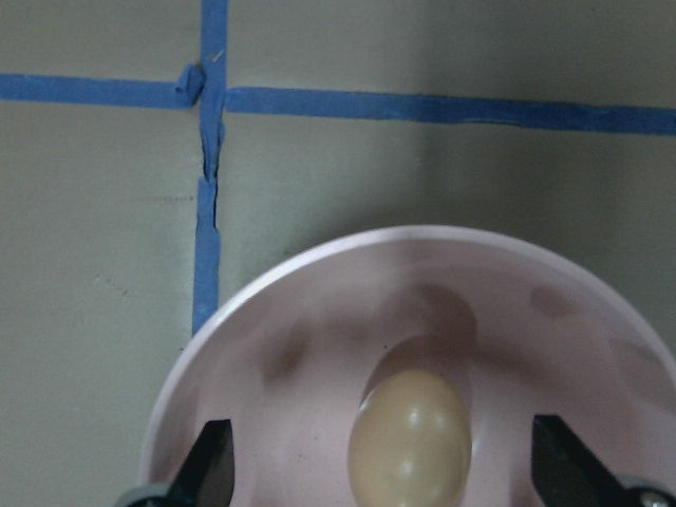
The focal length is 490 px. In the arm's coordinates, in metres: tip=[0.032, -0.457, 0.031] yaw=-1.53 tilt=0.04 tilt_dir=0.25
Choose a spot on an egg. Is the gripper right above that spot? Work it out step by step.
Egg: pixel (409, 453)
Spot straight below the gripper: (378, 425)
Offset right in the image: about 0.010 m
Offset up in the image: about -0.007 m
Image right, in the arm's axes = (cos(yaw), sin(yaw)) = (cos(-1.53), sin(-1.53)) = (0.041, -0.999)
Image up, in the arm's axes = (-sin(yaw), cos(yaw)) = (0.999, 0.041)
Move = offset right * image right + offset up * image up = 0.010 * (0.041, -0.999) + (-0.007) * (0.999, 0.041) = (-0.007, -0.010) m
New position = tip + move = (0.032, -0.457) + (-0.007, -0.010) = (0.025, -0.467) m
Distance to move = sqrt((-0.007)^2 + (-0.010)^2) = 0.012 m
Lined up (within 0.02 m)? 0.012 < 0.02, so yes
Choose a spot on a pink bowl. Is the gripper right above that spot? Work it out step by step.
Pink bowl: pixel (531, 337)
Spot straight below the gripper: (378, 425)
Offset right in the image: about 0.053 m
Offset up in the image: about 0.028 m
Image right, in the arm's axes = (cos(yaw), sin(yaw)) = (cos(-1.53), sin(-1.53)) = (0.041, -0.999)
Image up, in the arm's axes = (-sin(yaw), cos(yaw)) = (0.999, 0.041)
Move = offset right * image right + offset up * image up = 0.053 * (0.041, -0.999) + 0.028 * (0.999, 0.041) = (0.030, -0.052) m
New position = tip + move = (0.032, -0.457) + (0.030, -0.052) = (0.062, -0.509) m
Distance to move = sqrt(0.030^2 + (-0.052)^2) = 0.060 m
Lined up (within 0.02 m)? 0.060 >= 0.02, so no
